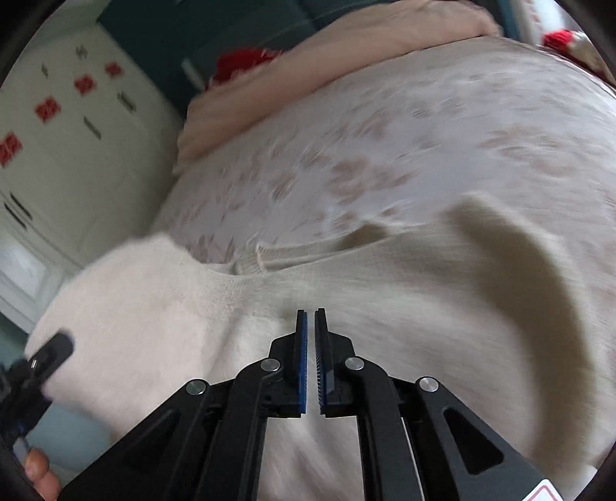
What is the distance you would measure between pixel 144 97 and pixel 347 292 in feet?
6.983

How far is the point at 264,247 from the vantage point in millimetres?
307

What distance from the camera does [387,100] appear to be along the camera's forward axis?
15.78 inches

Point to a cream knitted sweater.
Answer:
(385, 293)

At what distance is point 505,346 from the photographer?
0.118 m

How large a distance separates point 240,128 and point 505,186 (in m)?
0.856

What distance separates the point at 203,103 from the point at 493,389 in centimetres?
135.4

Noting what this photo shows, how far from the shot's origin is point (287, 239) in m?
0.296

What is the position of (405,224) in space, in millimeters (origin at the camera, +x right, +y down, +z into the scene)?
(96, -35, 222)

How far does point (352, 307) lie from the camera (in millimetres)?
193

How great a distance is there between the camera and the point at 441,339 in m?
0.145

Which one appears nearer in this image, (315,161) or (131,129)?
(315,161)

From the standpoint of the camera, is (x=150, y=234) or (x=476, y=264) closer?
(x=476, y=264)

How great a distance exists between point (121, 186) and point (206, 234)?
1.211 meters

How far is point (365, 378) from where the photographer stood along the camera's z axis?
0.070 m

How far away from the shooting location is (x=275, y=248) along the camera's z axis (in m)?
0.292

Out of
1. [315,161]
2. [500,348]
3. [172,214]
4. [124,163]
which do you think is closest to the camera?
[500,348]

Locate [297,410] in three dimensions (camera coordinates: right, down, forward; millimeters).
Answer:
(-4, 50, 68)
